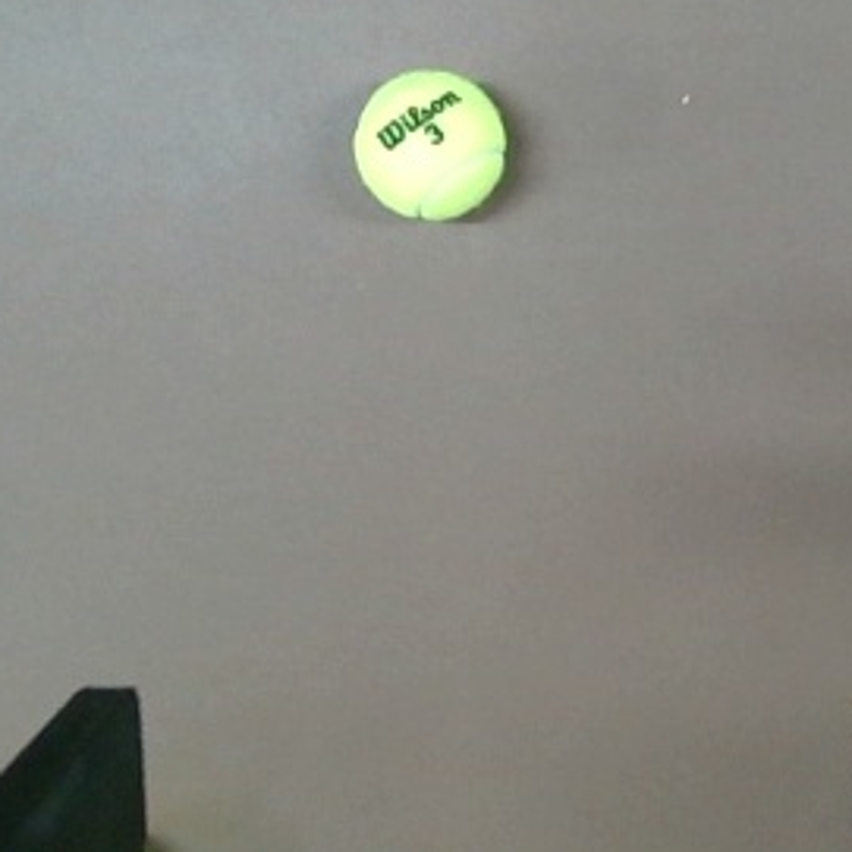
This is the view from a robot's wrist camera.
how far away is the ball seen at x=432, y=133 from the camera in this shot Approx. 53.6 cm.
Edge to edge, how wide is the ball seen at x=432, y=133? Approx. 6.6 cm.
